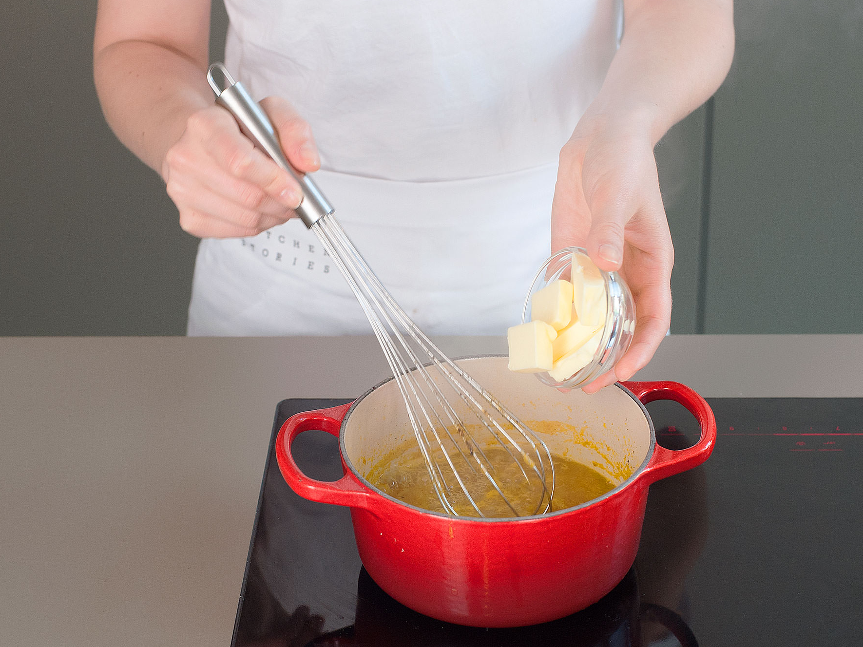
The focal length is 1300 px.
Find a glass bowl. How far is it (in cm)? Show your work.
Position in the image: (611, 326)
Endpoints: (566, 248), (608, 371)
Size in pixels = √((608 − 566)² + (371 − 248)²) = 130 px
True size ≈ 7.1 cm
Depth = focal length × true size ÷ size in pixels = 1300 × 7.1 ÷ 130 = 71.0 cm
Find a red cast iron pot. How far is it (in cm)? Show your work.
Position in the image: (504, 547)
Endpoints: (295, 490), (711, 451)
Size in pixels = √((711 − 295)² + (490 − 451)²) = 418 px
True size ≈ 21.6 cm
Depth = focal length × true size ÷ size in pixels = 1300 × 21.6 ÷ 418 = 67.2 cm
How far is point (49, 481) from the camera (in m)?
0.824
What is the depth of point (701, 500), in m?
0.774
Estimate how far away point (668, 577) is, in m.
0.716
